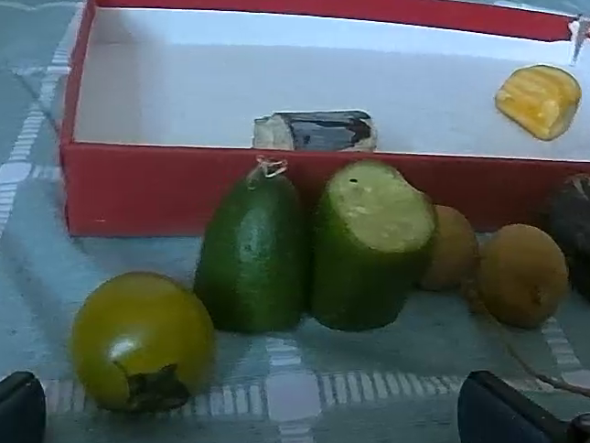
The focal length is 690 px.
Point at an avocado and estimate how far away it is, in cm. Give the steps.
Pixel: (250, 251)
Endpoints: (246, 334), (264, 159)
Size in pixels = √((264 − 246)² + (334 − 159)²) = 176 px
Real size ≈ 4.8 cm
Depth = focal length × real size ÷ size in pixels = 690 × 4.8 ÷ 176 = 18.8 cm
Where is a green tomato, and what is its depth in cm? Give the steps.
Pixel: (142, 340)
Endpoints: (69, 342), (215, 342)
Size in pixels = 215 − 69 = 146 px
Real size ≈ 3.4 cm
Depth = focal length × real size ÷ size in pixels = 690 × 3.4 ÷ 146 = 16.1 cm
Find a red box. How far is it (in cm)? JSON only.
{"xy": [149, 198], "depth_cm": 21.5}
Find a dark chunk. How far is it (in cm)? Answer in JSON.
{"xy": [314, 131], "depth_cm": 22.2}
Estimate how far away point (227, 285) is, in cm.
18.5
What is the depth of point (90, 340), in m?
0.151
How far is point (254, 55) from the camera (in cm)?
36.6
